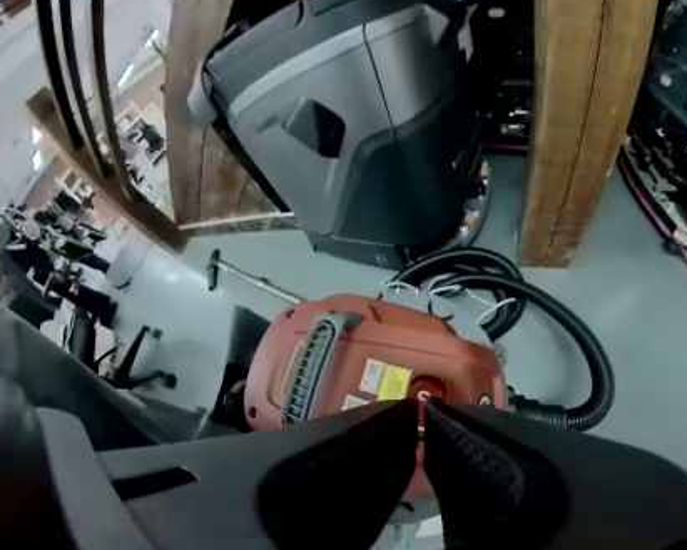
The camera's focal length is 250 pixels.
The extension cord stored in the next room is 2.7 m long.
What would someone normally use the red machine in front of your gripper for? Vacuuming up dirt and dust
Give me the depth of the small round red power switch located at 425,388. 21.8 cm
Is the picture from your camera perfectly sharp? No, it looks somewhat soft and smeared, with wide-angle distortion.
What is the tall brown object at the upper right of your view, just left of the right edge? It is a wooden post.
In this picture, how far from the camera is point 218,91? 48.5 cm
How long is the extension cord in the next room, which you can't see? The extension cord is 2.7 m long.
